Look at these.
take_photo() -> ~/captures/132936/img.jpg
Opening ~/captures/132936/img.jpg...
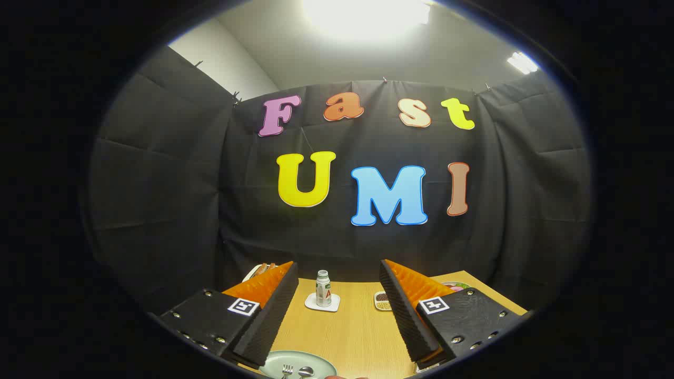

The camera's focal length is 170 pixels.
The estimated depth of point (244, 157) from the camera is 36.9 inches.
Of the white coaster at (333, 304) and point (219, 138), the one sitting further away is point (219, 138).
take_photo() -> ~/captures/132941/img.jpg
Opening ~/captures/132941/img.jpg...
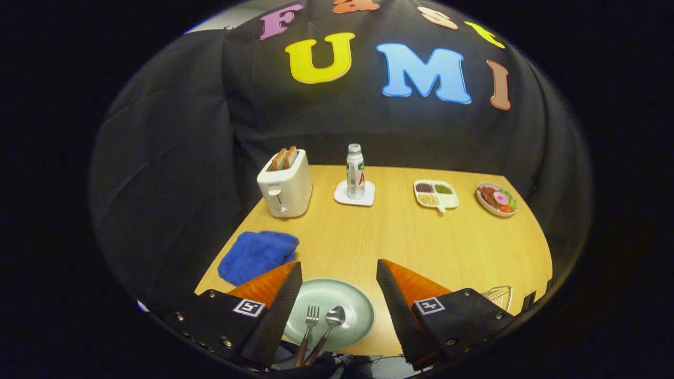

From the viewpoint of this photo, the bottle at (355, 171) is 21.0 inches away.
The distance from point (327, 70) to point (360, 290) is 33.0 inches.
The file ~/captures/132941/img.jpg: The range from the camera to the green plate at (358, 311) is 10.6 inches.
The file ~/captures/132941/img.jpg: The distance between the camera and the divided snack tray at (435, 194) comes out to 22.6 inches.
